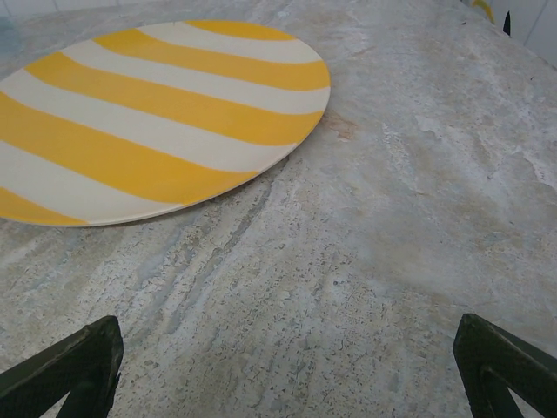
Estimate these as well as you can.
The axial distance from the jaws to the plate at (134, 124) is 0.156 m.
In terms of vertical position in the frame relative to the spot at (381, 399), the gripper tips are further up.
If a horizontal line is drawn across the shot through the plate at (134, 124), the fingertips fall below it.
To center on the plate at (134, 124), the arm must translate left.
